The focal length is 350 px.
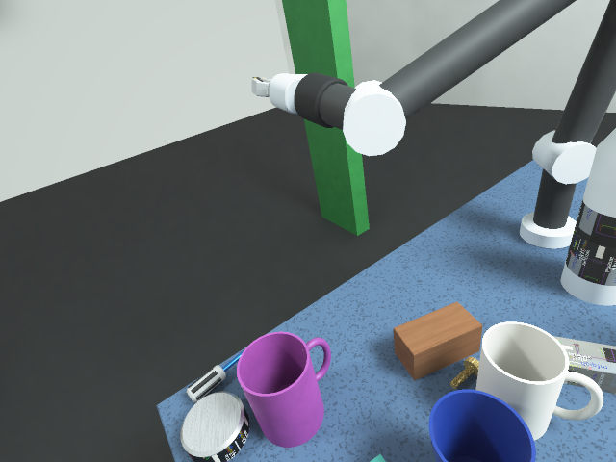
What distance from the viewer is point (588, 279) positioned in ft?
1.71

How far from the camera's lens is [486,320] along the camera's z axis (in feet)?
1.79

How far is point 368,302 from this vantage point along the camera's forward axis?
62.2cm

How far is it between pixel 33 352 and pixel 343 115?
6.106 feet

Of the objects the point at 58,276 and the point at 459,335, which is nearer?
the point at 459,335

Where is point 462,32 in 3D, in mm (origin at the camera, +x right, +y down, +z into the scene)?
(177, -227, 395)

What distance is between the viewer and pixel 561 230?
0.64 m

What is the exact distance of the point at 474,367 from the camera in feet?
1.52

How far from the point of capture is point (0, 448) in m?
1.20

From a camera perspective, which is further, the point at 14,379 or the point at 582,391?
the point at 14,379

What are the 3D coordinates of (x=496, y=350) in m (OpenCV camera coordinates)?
(0.232, 0.148, 0.426)

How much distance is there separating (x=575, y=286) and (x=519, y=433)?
33.2cm

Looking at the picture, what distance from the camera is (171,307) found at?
1658 mm

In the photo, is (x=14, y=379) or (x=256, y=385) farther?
(x=14, y=379)

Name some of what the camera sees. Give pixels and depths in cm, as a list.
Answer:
- block [437, 340]: 46.4 cm
- screwdriver [210, 380]: 51.7 cm
- mug [277, 372]: 49.0 cm
- bolt [466, 372]: 46.2 cm

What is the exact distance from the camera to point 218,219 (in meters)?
2.33

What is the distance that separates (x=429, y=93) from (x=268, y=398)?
0.39 metres

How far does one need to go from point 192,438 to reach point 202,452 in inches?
1.02
